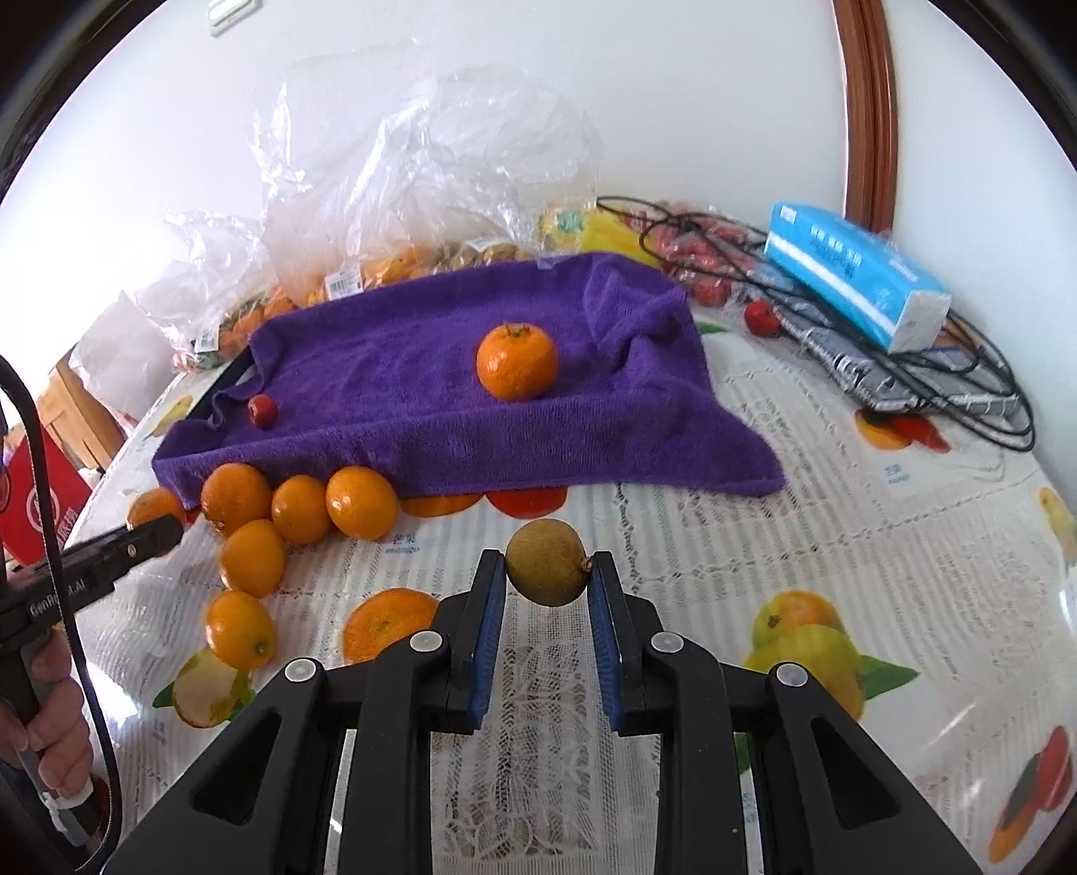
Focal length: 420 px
Query: Slicing the image top to bottom at a point between the blue tissue pack and the small brownish-yellow fruit located at (547, 566), would the small brownish-yellow fruit located at (547, 566) be in the left or right half?
Result: left
Query: Two claims: the orange located at (517, 357) is to the left of the blue tissue pack, or the orange located at (517, 357) is to the right of the blue tissue pack, from the camera's view. Which direction appears in the true claim: right or left?
Result: left
Query: If a sensor reports each object's distance from the lens in meters, which reading would be higher, the blue tissue pack or the small brownish-yellow fruit located at (547, 566)?
Result: the blue tissue pack
